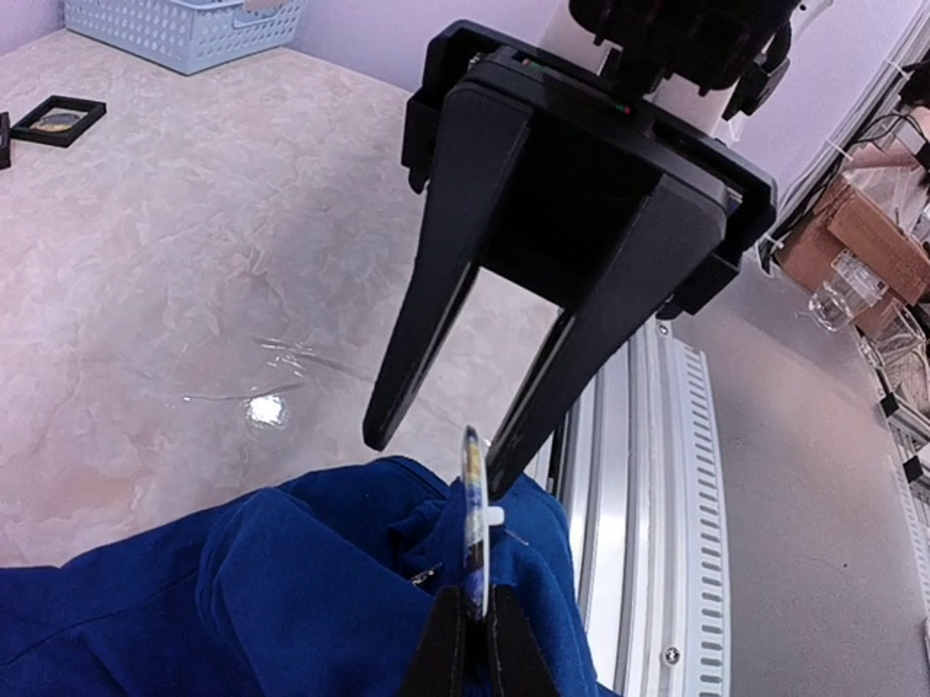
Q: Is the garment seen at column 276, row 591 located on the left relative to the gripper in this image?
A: yes
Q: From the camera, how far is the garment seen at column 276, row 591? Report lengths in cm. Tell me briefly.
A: Close to 12.3 centimeters.
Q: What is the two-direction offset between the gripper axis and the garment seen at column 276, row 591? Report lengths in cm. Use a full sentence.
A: The gripper should go 5.2 centimeters to the left and 2.7 centimeters down.
